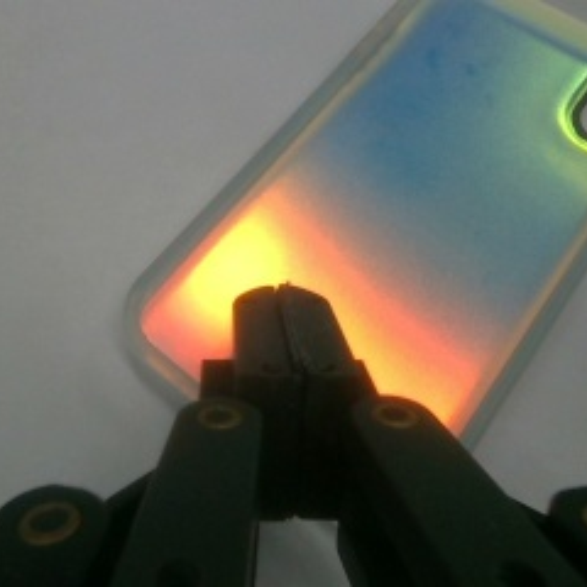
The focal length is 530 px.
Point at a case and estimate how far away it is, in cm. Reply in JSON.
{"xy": [468, 184], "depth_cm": 13.5}
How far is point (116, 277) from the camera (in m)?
0.126
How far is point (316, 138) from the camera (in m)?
0.139
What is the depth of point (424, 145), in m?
0.139
